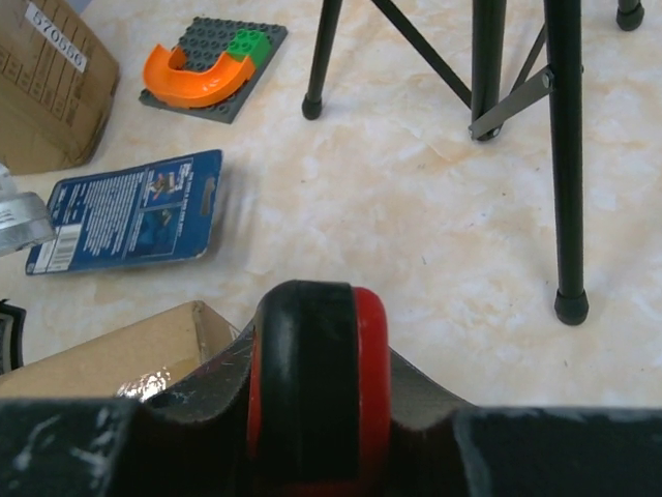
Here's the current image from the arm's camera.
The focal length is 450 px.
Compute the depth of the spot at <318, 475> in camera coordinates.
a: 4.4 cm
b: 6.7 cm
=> b
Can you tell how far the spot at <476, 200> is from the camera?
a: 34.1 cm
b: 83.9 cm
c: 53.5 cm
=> a
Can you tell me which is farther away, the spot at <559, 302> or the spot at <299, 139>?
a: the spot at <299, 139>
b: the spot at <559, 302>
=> a
